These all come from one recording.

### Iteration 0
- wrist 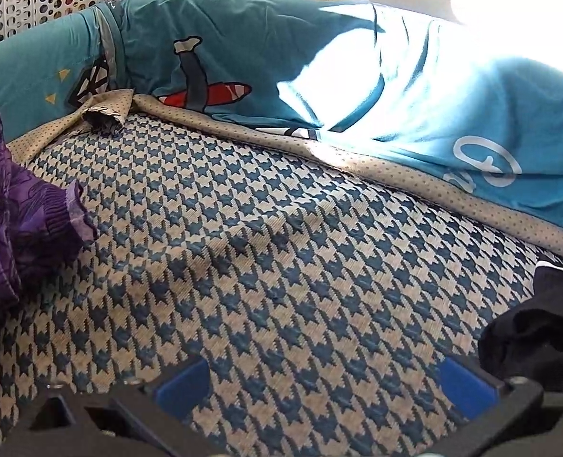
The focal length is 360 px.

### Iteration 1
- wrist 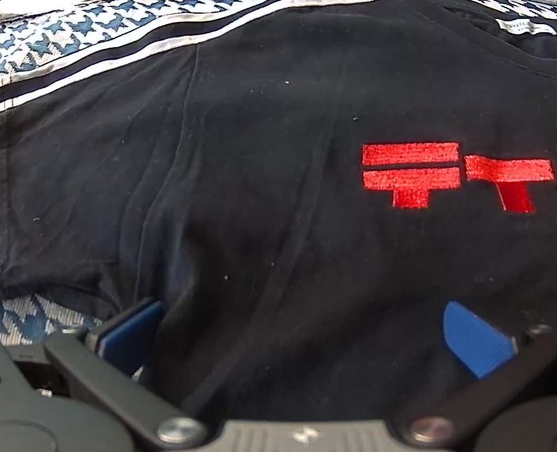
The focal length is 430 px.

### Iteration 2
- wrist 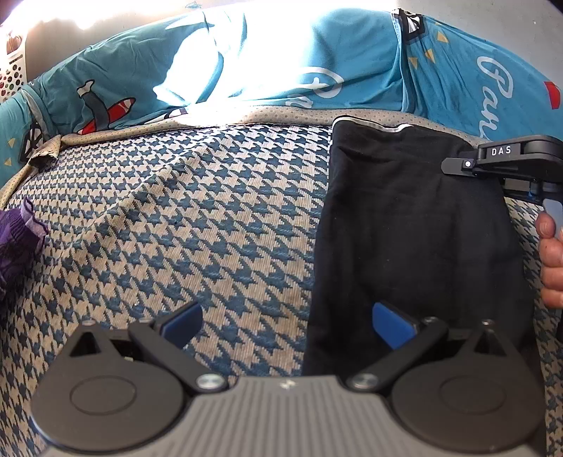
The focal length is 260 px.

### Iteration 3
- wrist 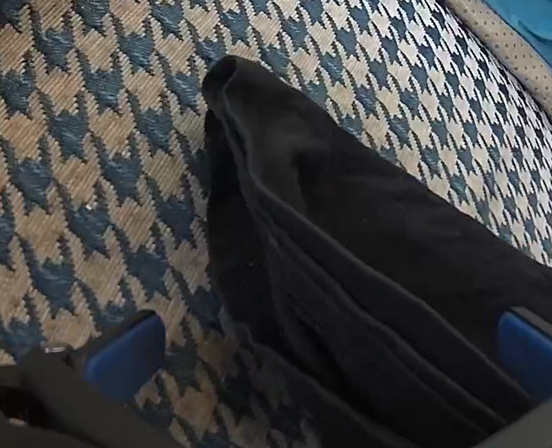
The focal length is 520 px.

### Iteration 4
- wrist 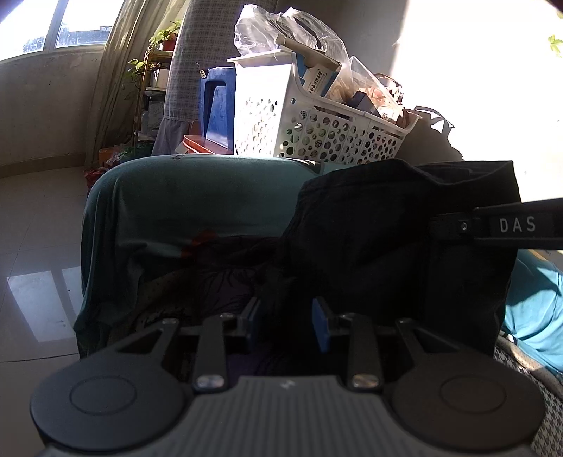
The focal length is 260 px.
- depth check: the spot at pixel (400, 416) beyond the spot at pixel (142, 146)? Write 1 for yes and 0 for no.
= 0
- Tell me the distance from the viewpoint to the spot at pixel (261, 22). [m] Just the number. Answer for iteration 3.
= 0.220
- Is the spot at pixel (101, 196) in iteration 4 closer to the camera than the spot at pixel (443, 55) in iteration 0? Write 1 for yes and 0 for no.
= 1
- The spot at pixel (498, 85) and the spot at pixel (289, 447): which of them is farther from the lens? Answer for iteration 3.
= spot at pixel (498, 85)
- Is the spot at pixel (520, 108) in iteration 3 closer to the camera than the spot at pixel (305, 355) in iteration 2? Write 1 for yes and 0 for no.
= 0
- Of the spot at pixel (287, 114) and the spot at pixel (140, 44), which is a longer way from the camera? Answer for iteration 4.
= spot at pixel (140, 44)
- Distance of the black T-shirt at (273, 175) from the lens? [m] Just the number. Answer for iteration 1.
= 0.170
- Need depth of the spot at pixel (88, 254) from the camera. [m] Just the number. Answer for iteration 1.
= 0.158
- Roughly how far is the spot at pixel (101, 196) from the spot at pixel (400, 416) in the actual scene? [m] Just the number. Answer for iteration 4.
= 0.272
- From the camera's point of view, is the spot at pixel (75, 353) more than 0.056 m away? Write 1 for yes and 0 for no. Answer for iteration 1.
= 1
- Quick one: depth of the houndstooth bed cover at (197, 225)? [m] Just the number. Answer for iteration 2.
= 0.215
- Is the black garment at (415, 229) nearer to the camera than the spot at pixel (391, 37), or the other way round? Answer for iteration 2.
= black garment at (415, 229)
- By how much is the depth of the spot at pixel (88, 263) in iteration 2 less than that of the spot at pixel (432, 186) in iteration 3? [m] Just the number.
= 0.074
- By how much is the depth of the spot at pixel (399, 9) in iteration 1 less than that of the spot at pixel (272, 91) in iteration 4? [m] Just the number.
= 0.159
